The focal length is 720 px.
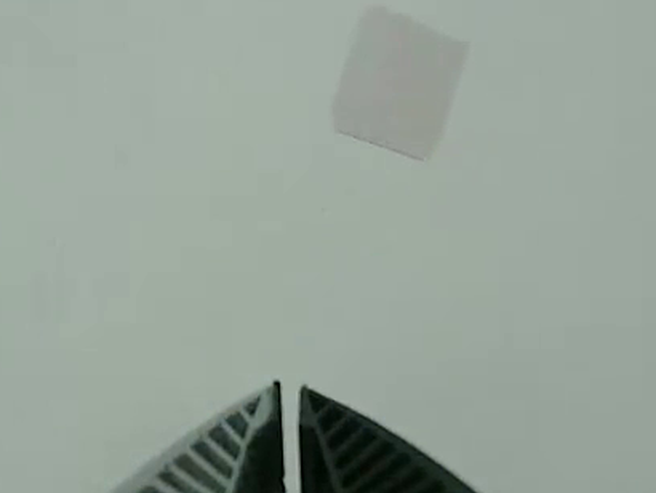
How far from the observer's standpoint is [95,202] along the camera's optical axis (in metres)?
0.293

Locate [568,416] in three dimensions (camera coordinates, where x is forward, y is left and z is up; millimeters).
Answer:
(379, -129, -91)

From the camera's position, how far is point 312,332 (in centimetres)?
32.6

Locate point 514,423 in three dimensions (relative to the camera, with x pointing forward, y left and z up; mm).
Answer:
(370, -97, -92)

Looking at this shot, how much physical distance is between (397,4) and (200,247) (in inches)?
5.23

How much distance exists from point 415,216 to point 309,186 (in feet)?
0.172

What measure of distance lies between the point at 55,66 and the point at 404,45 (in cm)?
14.2

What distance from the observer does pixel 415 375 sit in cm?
34.6

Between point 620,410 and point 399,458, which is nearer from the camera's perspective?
point 399,458

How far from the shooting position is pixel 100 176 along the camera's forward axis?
0.292 metres

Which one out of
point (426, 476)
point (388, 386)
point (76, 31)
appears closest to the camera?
point (426, 476)

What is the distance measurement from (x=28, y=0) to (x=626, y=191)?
11.13 inches

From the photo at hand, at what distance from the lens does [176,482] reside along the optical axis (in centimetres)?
9.6

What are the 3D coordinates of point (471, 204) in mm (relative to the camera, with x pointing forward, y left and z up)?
(339, -68, 20)

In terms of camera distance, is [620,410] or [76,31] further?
[620,410]

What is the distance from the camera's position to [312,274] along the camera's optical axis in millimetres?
321

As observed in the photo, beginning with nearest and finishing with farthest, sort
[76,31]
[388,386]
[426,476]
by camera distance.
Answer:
[426,476] → [76,31] → [388,386]

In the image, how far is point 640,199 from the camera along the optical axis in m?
0.367

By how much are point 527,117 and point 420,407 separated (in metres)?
0.149

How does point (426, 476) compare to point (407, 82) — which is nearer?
point (426, 476)

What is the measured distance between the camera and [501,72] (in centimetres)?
33.3

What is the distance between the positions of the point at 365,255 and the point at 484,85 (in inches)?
3.74

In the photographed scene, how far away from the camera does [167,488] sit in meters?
0.095
